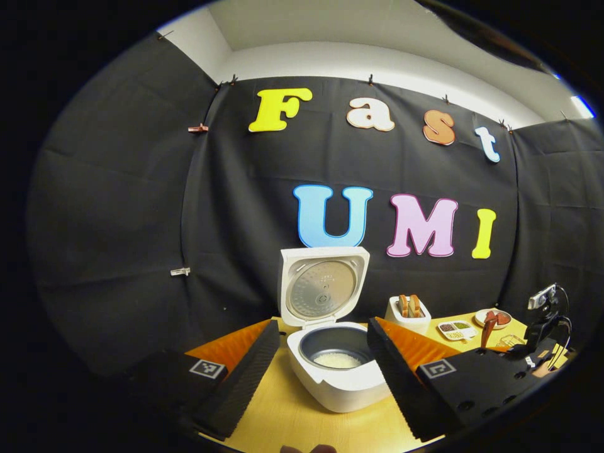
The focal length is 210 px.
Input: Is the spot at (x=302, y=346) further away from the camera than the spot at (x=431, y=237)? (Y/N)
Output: N
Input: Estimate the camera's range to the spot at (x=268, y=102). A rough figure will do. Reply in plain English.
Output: Close to 842mm.
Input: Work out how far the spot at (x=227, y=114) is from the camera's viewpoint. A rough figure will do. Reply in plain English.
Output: That's 853mm.
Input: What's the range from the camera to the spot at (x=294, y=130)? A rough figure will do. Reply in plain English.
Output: The spot at (x=294, y=130) sits about 838mm away.
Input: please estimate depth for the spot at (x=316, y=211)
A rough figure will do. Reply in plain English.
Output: The spot at (x=316, y=211) sits about 842mm away.
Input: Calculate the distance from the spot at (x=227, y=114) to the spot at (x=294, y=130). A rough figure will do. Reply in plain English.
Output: Looks like 393mm.
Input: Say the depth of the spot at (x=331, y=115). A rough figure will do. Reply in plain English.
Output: The camera is 825mm from the spot at (x=331, y=115).
